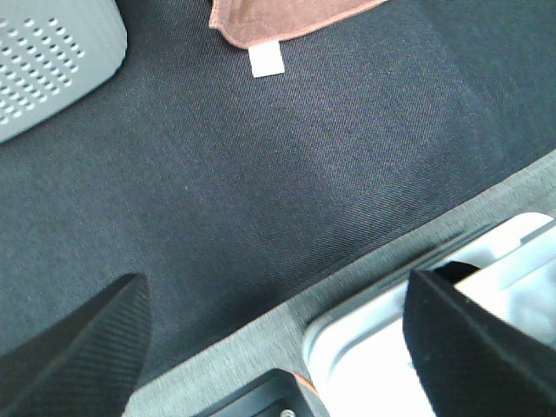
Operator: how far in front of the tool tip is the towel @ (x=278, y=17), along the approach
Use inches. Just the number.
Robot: 11.4
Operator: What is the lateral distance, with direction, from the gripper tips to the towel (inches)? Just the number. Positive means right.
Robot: 0.2
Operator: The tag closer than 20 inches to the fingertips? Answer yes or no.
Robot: Yes.
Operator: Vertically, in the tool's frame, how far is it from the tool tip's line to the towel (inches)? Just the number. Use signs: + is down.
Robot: -3.1
